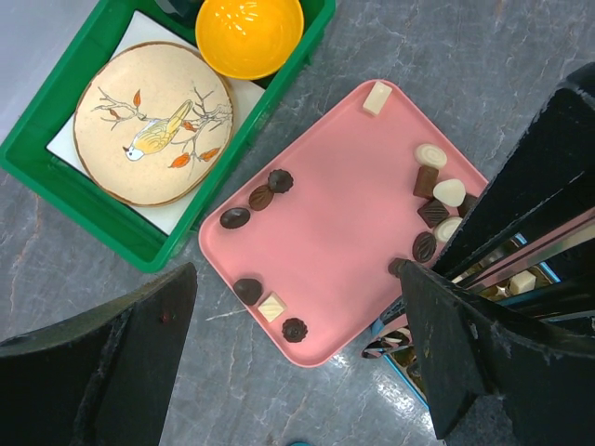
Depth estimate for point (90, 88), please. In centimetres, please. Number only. 44.3
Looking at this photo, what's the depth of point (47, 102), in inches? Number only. 16.9
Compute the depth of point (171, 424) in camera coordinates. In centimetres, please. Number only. 44.1
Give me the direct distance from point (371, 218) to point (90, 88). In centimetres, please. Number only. 37.7
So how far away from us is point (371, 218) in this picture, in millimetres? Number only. 433
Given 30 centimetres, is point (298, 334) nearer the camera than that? no
